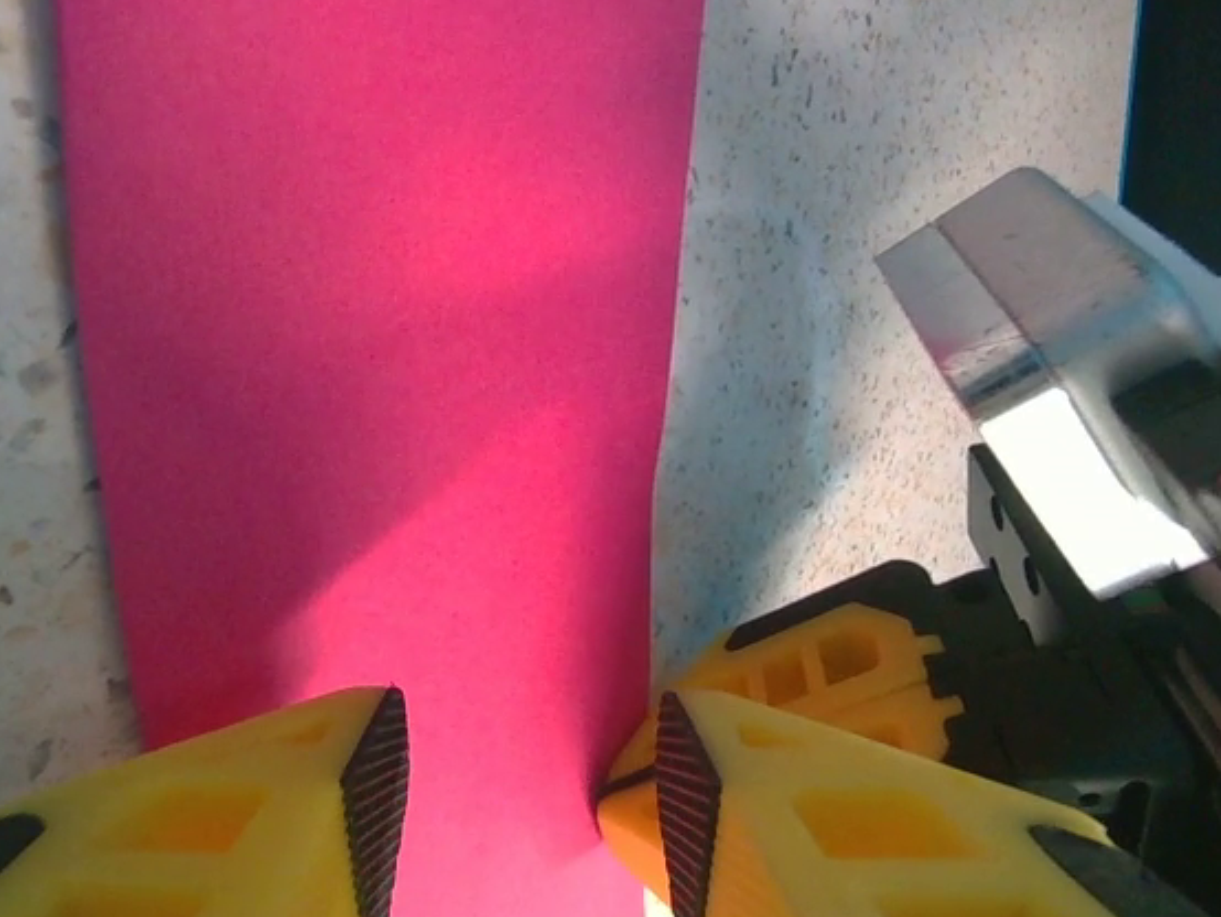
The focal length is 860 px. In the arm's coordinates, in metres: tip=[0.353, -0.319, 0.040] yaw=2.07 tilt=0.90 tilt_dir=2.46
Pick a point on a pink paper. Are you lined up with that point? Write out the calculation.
Pink paper: at (369, 285)
Where the gripper would land if lowered vertically: (370, 656)
Gap right in the picture ≈ 0.001 m
Gap up in the picture ≈ 0.047 m
Picture right, in the arm's axes = (cos(yaw), sin(yaw)) = (cos(2.07), sin(2.07)) = (-0.479, 0.878)
Picture up, in the arm's axes = (-sin(yaw), cos(yaw)) = (-0.878, -0.479)
Move = gap right * picture right + gap up * picture up = 0.001 * (-0.479, 0.878) + 0.047 * (-0.878, -0.479) = (-0.042, -0.022) m
Target = tip + move = (0.353, -0.319) + (-0.042, -0.022) = (0.311, -0.341) m
Length of the move = sqrt((-0.042)^2 + (-0.022)^2) = 0.047 m
Lined up (within 0.02 m)? 0.047 >= 0.02, so no
